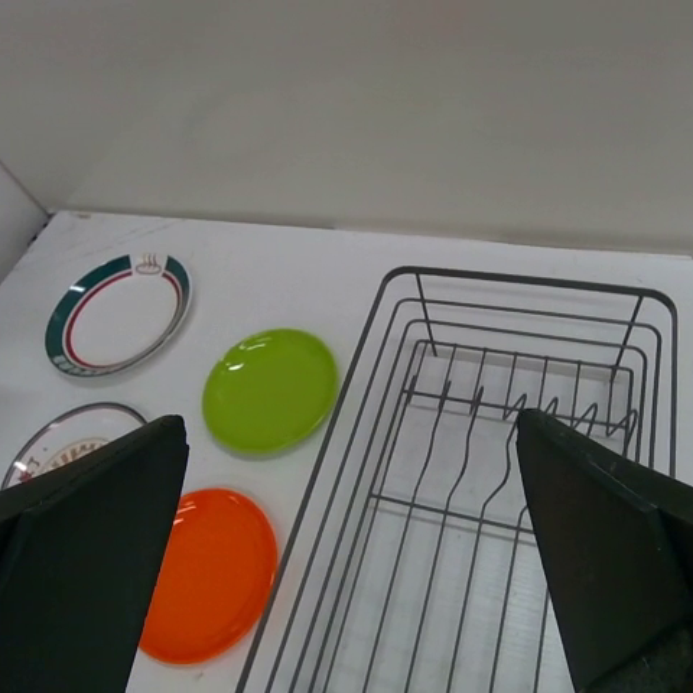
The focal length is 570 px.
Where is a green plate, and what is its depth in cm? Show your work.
Position in the image: (270, 390)
Edge pixels: (207, 422), (332, 360)
Size in pixels = sqrt((332 - 207)^2 + (422 - 360)^2) = 140 px
True size ≈ 14.9 cm
Distance from the camera = focal length * true size / size in pixels = 570 * 14.9 / 140 = 60.7 cm
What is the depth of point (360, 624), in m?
0.473
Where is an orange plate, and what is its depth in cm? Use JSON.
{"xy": [215, 578], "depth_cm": 51.4}
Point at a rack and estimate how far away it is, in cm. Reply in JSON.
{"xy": [412, 588], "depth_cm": 47.7}
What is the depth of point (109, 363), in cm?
69.8
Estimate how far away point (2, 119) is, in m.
0.768
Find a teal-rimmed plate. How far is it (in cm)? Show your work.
Position in the image: (119, 314)
Edge pixels: (46, 350), (188, 279)
Size in pixels = sqrt((188 - 46)^2 + (350 - 279)^2) = 159 px
True size ≈ 19.9 cm
Distance from the camera = focal length * true size / size in pixels = 570 * 19.9 / 159 = 71.3 cm
